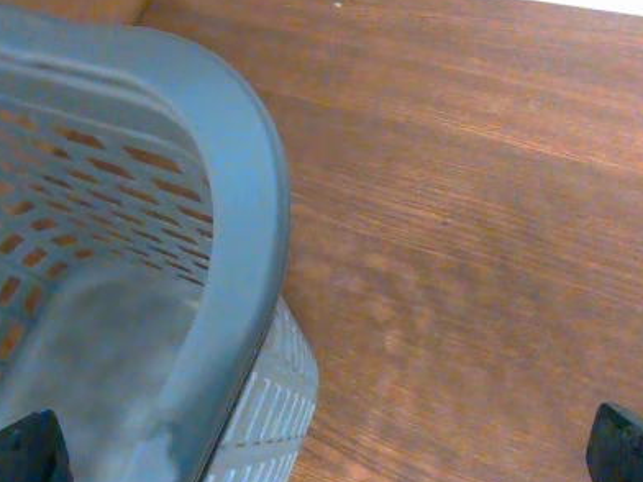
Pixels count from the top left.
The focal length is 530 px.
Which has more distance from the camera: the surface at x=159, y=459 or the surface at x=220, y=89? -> The surface at x=220, y=89.
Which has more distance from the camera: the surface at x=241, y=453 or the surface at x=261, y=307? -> The surface at x=241, y=453.
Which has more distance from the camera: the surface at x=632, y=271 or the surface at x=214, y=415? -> The surface at x=632, y=271.
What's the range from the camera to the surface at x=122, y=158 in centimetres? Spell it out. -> Twenty-one centimetres.
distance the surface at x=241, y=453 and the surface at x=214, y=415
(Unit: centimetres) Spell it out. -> Ten centimetres.
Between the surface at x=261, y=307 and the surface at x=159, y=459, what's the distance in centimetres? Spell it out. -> Four centimetres.
